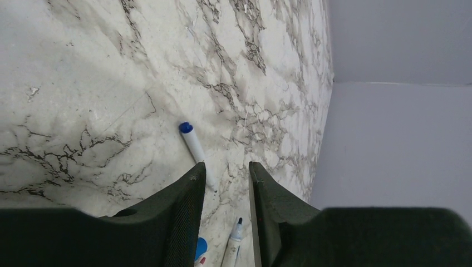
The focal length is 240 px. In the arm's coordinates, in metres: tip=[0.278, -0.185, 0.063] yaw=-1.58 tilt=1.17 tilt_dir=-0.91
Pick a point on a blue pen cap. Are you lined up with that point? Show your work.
Blue pen cap: pixel (186, 127)
Going straight down, the gripper lands at: (161, 152)
Gap right in the picture ~ 0.021 m
Gap up in the picture ~ 0.015 m
Picture right, in the arm's axes = (cos(yaw), sin(yaw)) = (cos(-1.58), sin(-1.58)) = (-0.009, -1.000)
Picture up, in the arm's axes = (-sin(yaw), cos(yaw)) = (1.000, -0.009)
Move = gap right * picture right + gap up * picture up = 0.021 * (-0.009, -1.000) + 0.015 * (1.000, -0.009) = (0.015, -0.021) m
Target = tip + move = (0.278, -0.185) + (0.015, -0.021) = (0.293, -0.206) m
Distance to move = sqrt(0.015**2 + (-0.021)**2) = 0.026 m
Lined up (within 0.02 m)? 0.026 >= 0.02, so no
